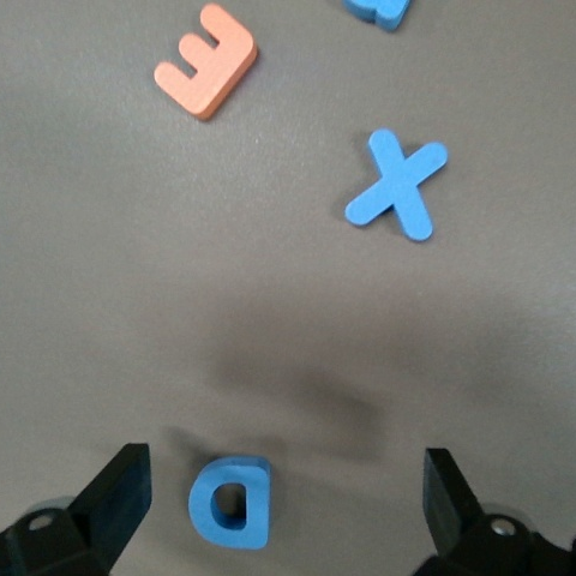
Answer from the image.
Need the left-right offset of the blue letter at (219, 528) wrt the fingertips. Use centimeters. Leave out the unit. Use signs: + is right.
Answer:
-2.5
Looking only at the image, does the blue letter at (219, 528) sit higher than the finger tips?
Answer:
no
